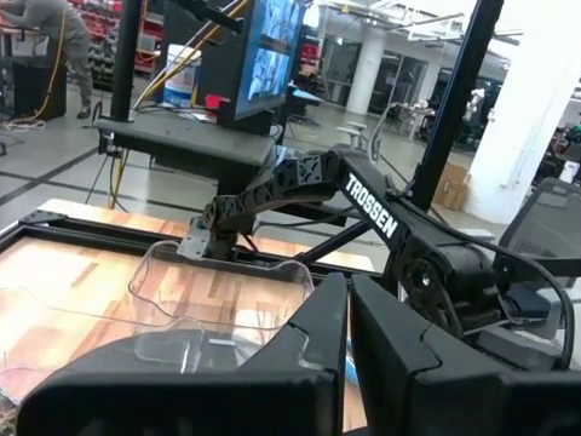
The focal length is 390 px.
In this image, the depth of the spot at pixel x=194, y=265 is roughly 76 cm.
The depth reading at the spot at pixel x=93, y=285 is 69 cm.
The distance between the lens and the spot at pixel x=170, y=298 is 69 cm.
